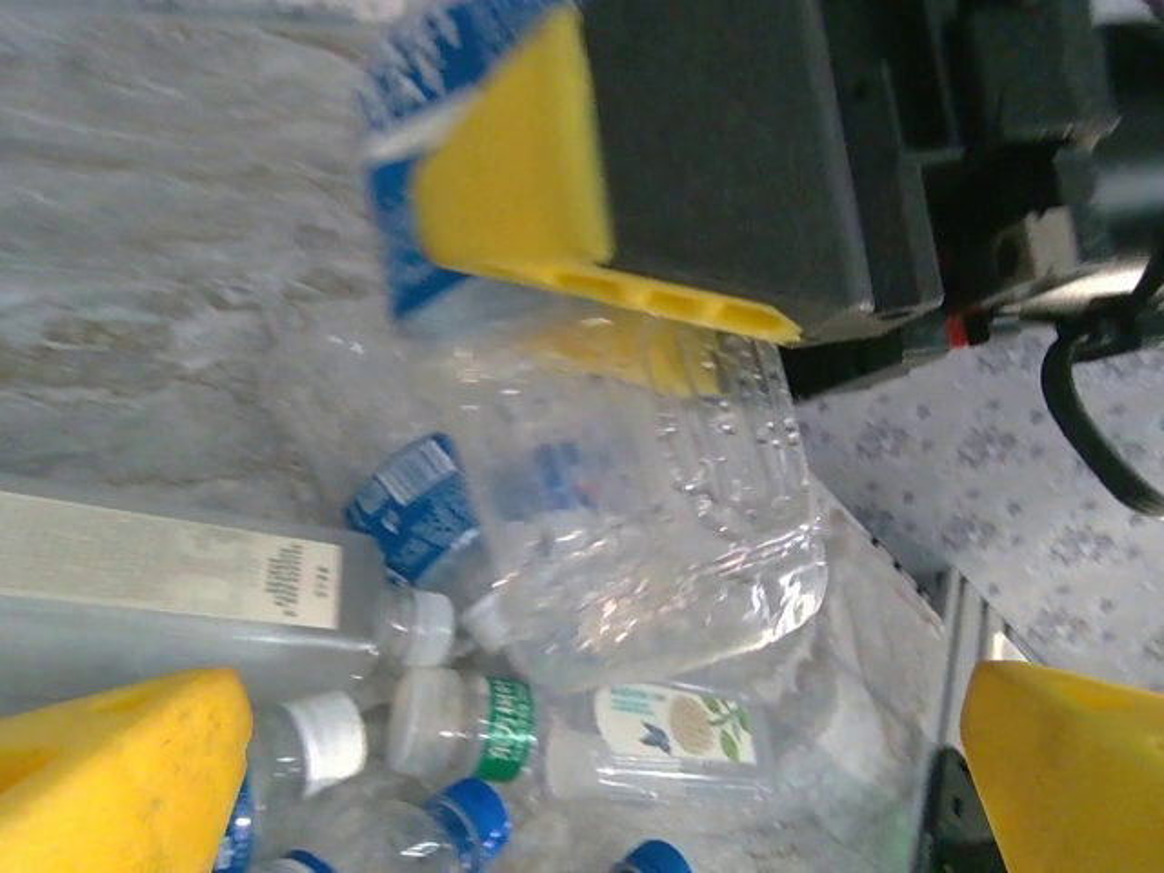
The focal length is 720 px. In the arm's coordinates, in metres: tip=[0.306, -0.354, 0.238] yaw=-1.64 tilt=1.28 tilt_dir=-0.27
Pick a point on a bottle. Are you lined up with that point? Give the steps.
Bottle: at (382, 835)
Spot straight below the gripper: below the image
Error right in the image: about 0.045 m
Error up in the image: about 0.039 m
Image right, in the arm's axes = (cos(yaw), sin(yaw)) = (cos(-1.64), sin(-1.64)) = (-0.069, -0.998)
Image up, in the arm's axes = (-sin(yaw), cos(yaw)) = (0.998, -0.069)
Move = error right * image right + error up * image up = 0.045 * (-0.069, -0.998) + 0.039 * (0.998, -0.069) = (0.036, -0.048) m
New position = tip + move = (0.306, -0.354) + (0.036, -0.048) = (0.342, -0.402) m
Distance to move = sqrt(0.036^2 + (-0.048)^2) = 0.060 m
Lined up (within 0.02 m)? 0.060 >= 0.02, so no
